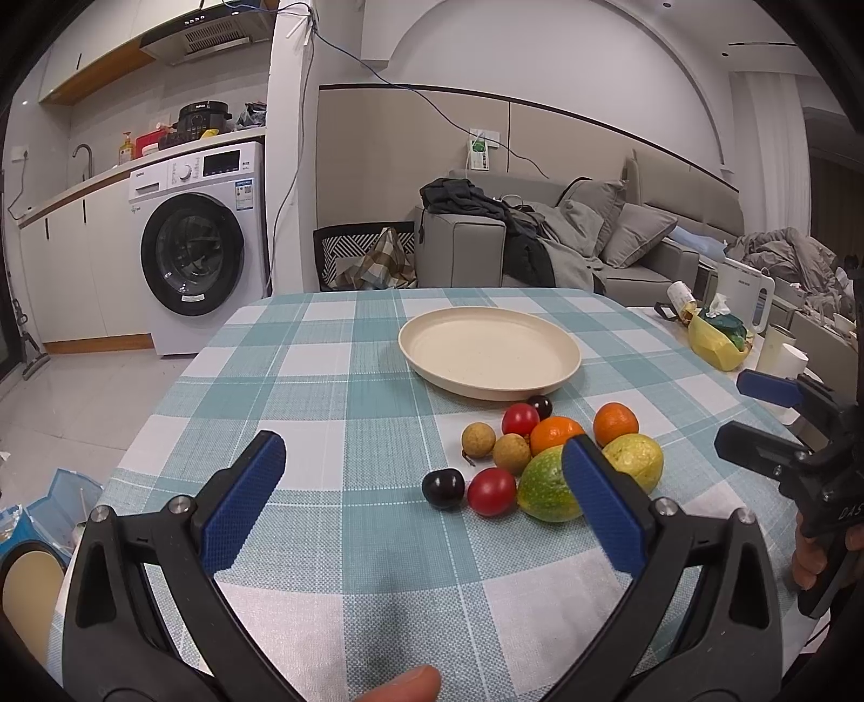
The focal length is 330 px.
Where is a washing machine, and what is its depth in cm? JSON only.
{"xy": [192, 254], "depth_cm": 115.2}
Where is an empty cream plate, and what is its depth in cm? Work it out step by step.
Pixel: (489, 351)
Opposite edges: (399, 347), (581, 361)
Apparent span = √((581 − 399)² + (361 − 347)²) = 183 px
Real span ≈ 22.7 cm
Distance from the camera = focal length × real span / apparent span = 330 × 22.7 / 183 = 40.9 cm
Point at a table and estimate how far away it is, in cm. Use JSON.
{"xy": [303, 411], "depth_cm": 32.9}
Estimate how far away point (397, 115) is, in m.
1.622
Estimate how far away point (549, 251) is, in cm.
133.6
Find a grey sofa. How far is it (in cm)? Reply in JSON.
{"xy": [635, 286], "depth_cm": 145.0}
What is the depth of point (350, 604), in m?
0.150
